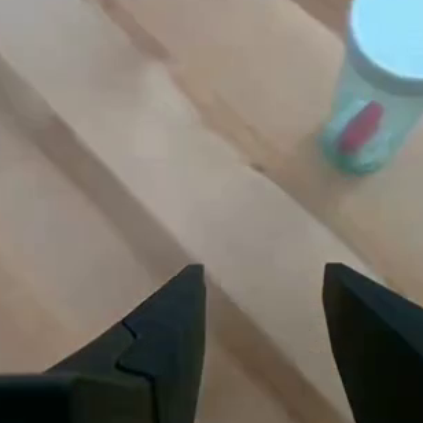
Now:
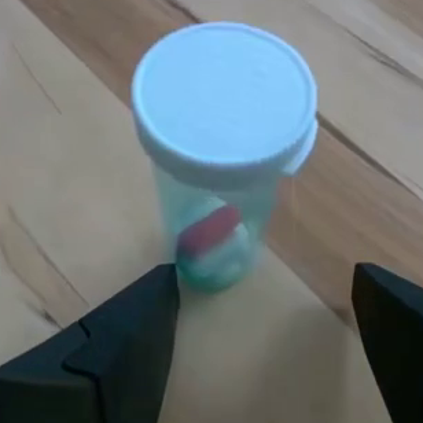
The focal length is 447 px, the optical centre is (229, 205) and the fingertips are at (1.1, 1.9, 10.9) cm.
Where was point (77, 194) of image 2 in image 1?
[263, 77]
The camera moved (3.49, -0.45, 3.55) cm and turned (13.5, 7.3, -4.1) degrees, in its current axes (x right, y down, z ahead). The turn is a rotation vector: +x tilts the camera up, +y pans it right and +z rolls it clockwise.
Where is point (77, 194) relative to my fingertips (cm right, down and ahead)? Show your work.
Same point in image 1: (263, 77)
Lens distortion: small
With the camera's turn undone = (263, 77) rotated by (-13.5, -7.3, 4.1) degrees = (211, 186)
Parallax in x = 211 − 77 = 134 px
Pixels from centre = 211 − 229 = -18 px
Depth = (focal length × move right − pixels from centre × move ahead) ÷ parallax = (447 × 3.49 − (-18) × 3.55) ÷ 134 = (1560.03 − (-63.9)) ÷ 134 = 1623.93 ÷ 134 = 12.1 cm
Right of the camera = (x − centre x) × depth ÷ focal length = (77 − 229) × 12.1 ÷ 447 = -4.1 cm
Down from the camera = (y − centre y) × depth ÷ focal length = (194 − 205) × 12.1 ÷ 447 = -0.3 cm
Offset = (right, down, depth) − fingertips = (-4.1, -0.3, 12.1) − (1.1, 1.9, 10.9) = (-5.2, -2.2, 1.2) cm
Between the fingers? no
